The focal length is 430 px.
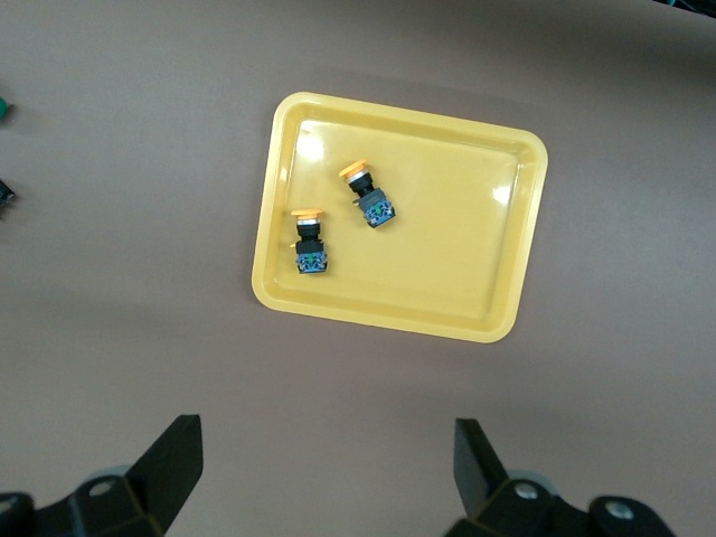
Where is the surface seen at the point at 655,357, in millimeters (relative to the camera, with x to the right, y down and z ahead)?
(396, 117, 577)

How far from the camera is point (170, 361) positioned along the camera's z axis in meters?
0.574

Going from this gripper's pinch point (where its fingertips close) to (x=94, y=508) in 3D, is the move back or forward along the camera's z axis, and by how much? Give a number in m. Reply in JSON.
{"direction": "back", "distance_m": 0.066}

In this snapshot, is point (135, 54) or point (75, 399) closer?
point (135, 54)

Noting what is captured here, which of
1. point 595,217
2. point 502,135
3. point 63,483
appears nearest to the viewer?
point 502,135

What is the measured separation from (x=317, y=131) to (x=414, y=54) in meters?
0.153

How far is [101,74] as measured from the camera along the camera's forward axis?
0.531 meters

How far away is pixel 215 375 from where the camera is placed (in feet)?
1.892

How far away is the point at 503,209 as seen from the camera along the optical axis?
1.817 ft

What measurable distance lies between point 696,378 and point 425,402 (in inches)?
14.52

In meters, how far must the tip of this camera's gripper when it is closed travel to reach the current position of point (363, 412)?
0.440

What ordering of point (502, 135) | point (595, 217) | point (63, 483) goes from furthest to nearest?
point (63, 483) > point (595, 217) > point (502, 135)

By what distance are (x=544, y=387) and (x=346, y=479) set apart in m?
0.297

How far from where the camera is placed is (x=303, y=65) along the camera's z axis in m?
0.533

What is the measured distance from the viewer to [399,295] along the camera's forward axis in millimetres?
566

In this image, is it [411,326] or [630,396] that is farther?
[630,396]

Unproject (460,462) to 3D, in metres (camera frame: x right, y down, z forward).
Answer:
(0.032, 0.063, 0.140)

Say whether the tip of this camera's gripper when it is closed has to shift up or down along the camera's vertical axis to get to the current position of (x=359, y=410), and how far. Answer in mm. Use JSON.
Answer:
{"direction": "down", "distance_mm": 129}

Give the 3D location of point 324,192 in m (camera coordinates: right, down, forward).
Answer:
(-0.045, -0.098, 0.550)

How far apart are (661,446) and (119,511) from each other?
70.8 centimetres

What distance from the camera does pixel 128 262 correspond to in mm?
559

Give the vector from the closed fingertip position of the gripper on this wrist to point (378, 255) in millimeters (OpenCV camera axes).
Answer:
(34, -79, 396)

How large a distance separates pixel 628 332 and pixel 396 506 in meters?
0.393

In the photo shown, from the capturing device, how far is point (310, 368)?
0.576m

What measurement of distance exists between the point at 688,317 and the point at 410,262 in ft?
1.248

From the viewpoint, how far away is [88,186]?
54.7 centimetres

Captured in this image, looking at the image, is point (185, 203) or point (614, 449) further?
point (614, 449)
